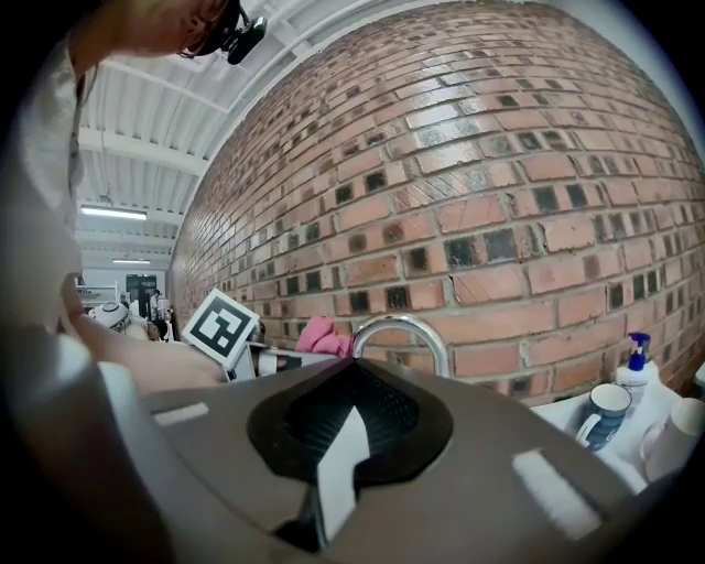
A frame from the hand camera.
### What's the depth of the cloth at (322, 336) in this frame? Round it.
0.22 m.

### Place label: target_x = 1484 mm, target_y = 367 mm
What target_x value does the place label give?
The label gives a target_x of 1484 mm.

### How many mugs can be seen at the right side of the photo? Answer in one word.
Two

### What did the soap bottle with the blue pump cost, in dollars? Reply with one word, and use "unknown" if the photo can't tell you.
Unknown

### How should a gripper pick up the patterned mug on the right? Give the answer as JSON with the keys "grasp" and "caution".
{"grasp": "close gently on the handle or around the body", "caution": "keep it upright and avoid knocking the items beside it"}

